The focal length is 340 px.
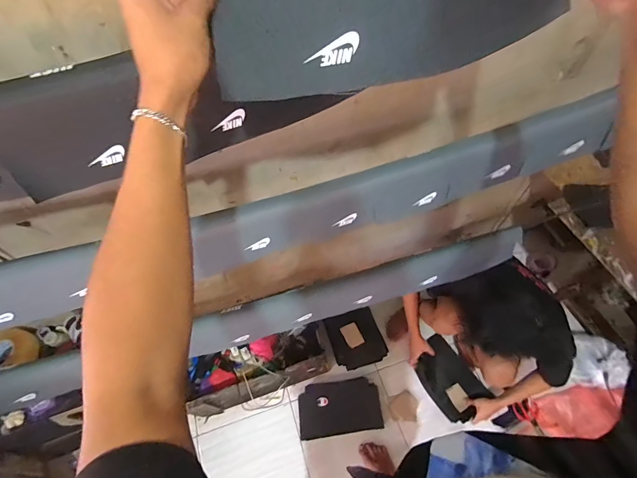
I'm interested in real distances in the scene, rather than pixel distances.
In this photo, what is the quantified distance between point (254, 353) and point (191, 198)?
75.7 centimetres

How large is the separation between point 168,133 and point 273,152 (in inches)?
21.46

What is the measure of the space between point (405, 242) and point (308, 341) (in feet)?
1.829

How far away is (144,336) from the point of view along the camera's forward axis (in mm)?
254

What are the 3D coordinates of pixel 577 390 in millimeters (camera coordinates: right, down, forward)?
(912, 535, 1179)

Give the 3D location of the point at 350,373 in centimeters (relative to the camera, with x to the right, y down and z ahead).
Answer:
(12.9, 54.2, 135.3)

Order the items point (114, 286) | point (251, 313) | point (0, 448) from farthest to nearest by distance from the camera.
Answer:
point (0, 448)
point (251, 313)
point (114, 286)

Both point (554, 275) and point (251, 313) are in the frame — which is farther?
point (554, 275)

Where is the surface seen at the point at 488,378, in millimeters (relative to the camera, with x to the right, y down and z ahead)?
(531, 436, 1045)

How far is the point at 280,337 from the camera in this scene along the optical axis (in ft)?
4.474

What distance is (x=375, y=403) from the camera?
4.317 feet

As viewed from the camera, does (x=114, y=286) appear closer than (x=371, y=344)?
Yes

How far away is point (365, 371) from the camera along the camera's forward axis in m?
1.360

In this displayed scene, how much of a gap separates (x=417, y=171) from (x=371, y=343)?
81.4 centimetres

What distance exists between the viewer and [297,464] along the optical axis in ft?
4.030

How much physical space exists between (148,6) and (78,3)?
298 millimetres

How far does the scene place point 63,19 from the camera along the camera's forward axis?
48.3 cm

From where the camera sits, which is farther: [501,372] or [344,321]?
[344,321]

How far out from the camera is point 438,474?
1.322 ft

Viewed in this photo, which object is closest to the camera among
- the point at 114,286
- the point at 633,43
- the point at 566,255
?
the point at 114,286

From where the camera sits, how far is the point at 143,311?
10.17 inches

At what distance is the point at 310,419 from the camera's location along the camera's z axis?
1.296 meters

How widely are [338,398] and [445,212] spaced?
2.718 feet
